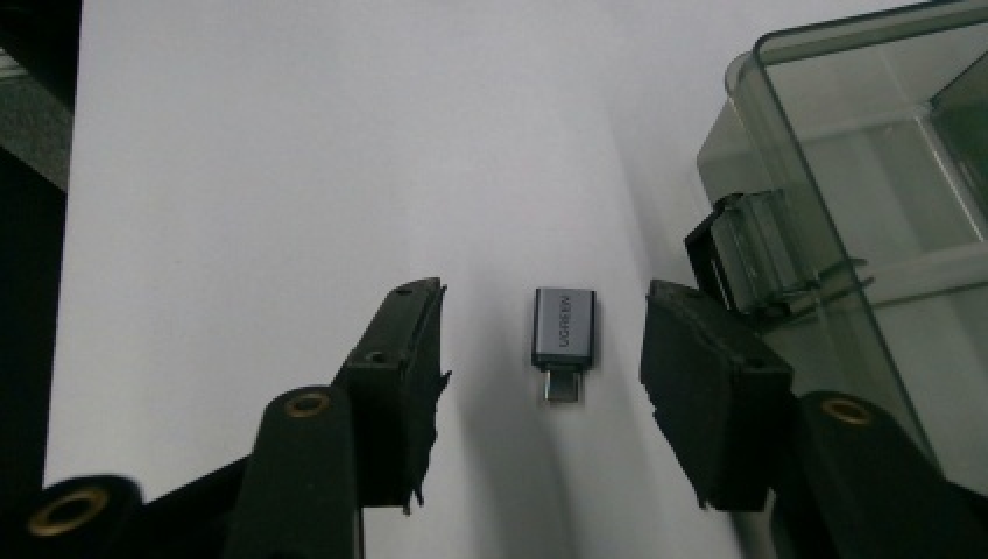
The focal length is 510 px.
[INFO] viewer distance to the small adapter: 12.0 centimeters
[INFO] the small adapter_width: 1.4 centimeters
